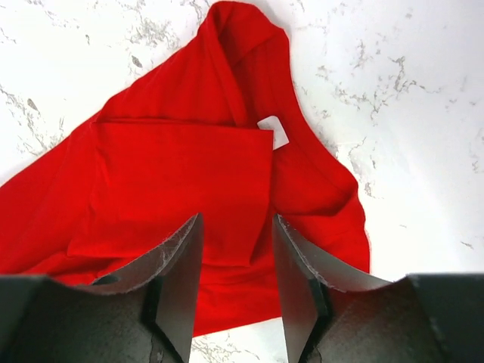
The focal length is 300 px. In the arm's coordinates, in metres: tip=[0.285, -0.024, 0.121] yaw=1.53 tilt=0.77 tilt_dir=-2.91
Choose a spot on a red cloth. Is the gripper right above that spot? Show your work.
Red cloth: pixel (175, 149)
Spot straight below the gripper: (268, 192)
Offset right in the image ≈ -0.080 m
Offset up in the image ≈ 0.036 m
Image right, in the arm's axes = (cos(yaw), sin(yaw)) = (cos(1.53), sin(1.53)) = (0.041, 0.999)
Image up, in the arm's axes = (-sin(yaw), cos(yaw)) = (-0.999, 0.041)
Move = offset right * image right + offset up * image up = -0.080 * (0.041, 0.999) + 0.036 * (-0.999, 0.041) = (-0.039, -0.078) m
New position = tip + move = (0.285, -0.024) + (-0.039, -0.078) = (0.246, -0.102) m
Distance to move = sqrt((-0.039)^2 + (-0.078)^2) = 0.087 m
Lined up (within 0.02 m)? 0.087 >= 0.02, so no
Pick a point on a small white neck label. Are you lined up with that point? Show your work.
Small white neck label: pixel (271, 122)
Spot straight below the gripper: (268, 192)
Offset right in the image ≈ 0.003 m
Offset up in the image ≈ 0.056 m
Image right, in the arm's axes = (cos(yaw), sin(yaw)) = (cos(1.53), sin(1.53)) = (0.041, 0.999)
Image up, in the arm's axes = (-sin(yaw), cos(yaw)) = (-0.999, 0.041)
Move = offset right * image right + offset up * image up = 0.003 * (0.041, 0.999) + 0.056 * (-0.999, 0.041) = (-0.056, 0.005) m
New position = tip + move = (0.285, -0.024) + (-0.056, 0.005) = (0.229, -0.019) m
Distance to move = sqrt((-0.056)^2 + 0.005^2) = 0.056 m
Lined up (within 0.02 m)? 0.056 >= 0.02, so no
